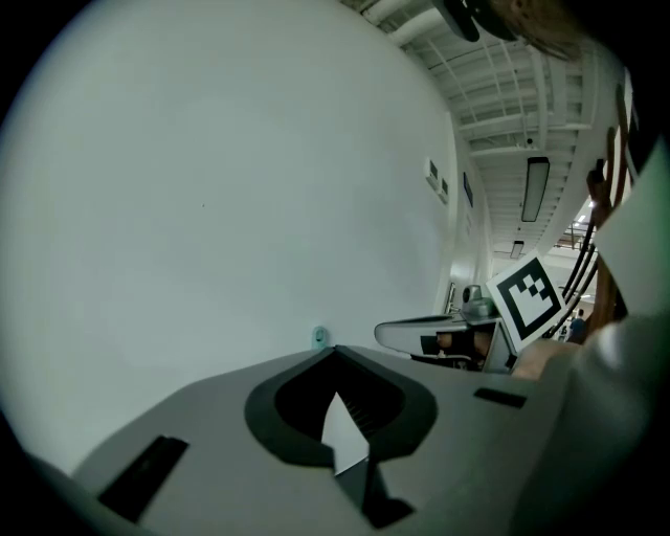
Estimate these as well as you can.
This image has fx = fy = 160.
- Between the spot at pixel <328, 223> and the spot at pixel <224, 173>, how far is it? Answer in millimetres.
- The real-world distance between the spot at pixel <224, 173> and the spot at pixel <328, 223> is approximately 160 mm.
- Let me know the depth of the spot at pixel <321, 168>. Answer in millimetres.
- The spot at pixel <321, 168> lies at roughly 224 mm from the camera.
- For this image, is the camera closer to the spot at pixel <313, 253> or not, when compared with the spot at pixel <224, 173>?
- nope
- Tell me if the spot at pixel <300, 176> is farther away than the spot at pixel <453, 191>.
- nope
- How far apart are the spot at pixel <300, 176> and the spot at pixel <239, 330> in real space, point to point? Answer in millimetres.
- Taking depth into account, the spot at pixel <300, 176> and the spot at pixel <239, 330> are 231 mm apart.
- How far is the spot at pixel <239, 330> from where the picture was taken? Answer in millimetres.
- From where the picture was taken, the spot at pixel <239, 330> is about 182 mm away.
